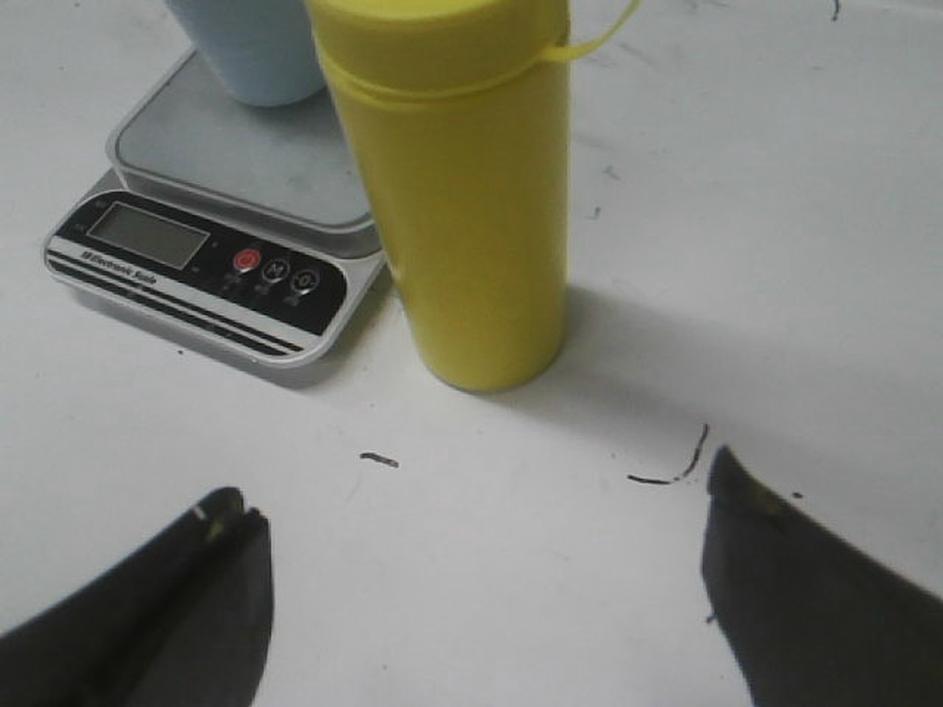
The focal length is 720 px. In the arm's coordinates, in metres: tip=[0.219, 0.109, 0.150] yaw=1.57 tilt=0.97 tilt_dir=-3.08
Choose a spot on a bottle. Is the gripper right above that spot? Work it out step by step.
Bottle: pixel (450, 89)
Going straight down, the gripper lands at: (533, 688)
Error right in the picture ~ -0.004 m
Error up in the picture ~ 0.097 m
Picture right, in the arm's axes = (cos(yaw), sin(yaw)) = (cos(1.57), sin(1.57)) = (0.001, 1.000)
Picture up, in the arm's axes = (-sin(yaw), cos(yaw)) = (-1.000, 0.001)
Move = error right * picture right + error up * picture up = -0.004 * (0.001, 1.000) + 0.097 * (-1.000, 0.001) = (-0.097, -0.004) m
Target = tip + move = (0.219, 0.109) + (-0.097, -0.004) = (0.122, 0.105) m
Distance to move = sqrt((-0.097)**2 + (-0.004)**2) = 0.097 m
Lined up (within 0.02 m)? 0.097 >= 0.02, so no
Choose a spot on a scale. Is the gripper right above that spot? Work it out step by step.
Scale: pixel (224, 231)
Going straight down, the gripper lands at: (533, 688)
Error right in the picture ~ -0.120 m
Error up in the picture ~ 0.179 m
Picture right, in the arm's axes = (cos(yaw), sin(yaw)) = (cos(1.57), sin(1.57)) = (0.001, 1.000)
Picture up, in the arm's axes = (-sin(yaw), cos(yaw)) = (-1.000, 0.001)
Move = error right * picture right + error up * picture up = -0.120 * (0.001, 1.000) + 0.179 * (-1.000, 0.001) = (-0.179, -0.120) m
Target = tip + move = (0.219, 0.109) + (-0.179, -0.120) = (0.040, -0.011) m
Distance to move = sqrt((-0.179)**2 + (-0.120)**2) = 0.216 m
Lined up (within 0.02 m)? 0.216 >= 0.02, so no
